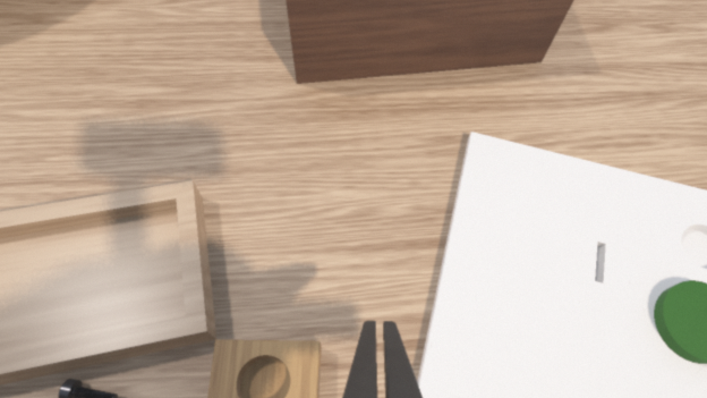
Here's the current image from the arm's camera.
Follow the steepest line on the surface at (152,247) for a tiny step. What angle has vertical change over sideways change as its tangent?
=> 0 degrees.
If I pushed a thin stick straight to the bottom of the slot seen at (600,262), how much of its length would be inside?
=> 0.6 cm.
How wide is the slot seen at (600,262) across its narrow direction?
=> 0.4 cm.
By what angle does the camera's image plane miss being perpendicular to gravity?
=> 26 degrees.
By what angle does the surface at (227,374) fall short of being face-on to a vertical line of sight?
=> 0 degrees.
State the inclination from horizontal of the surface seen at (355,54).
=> 90 degrees.
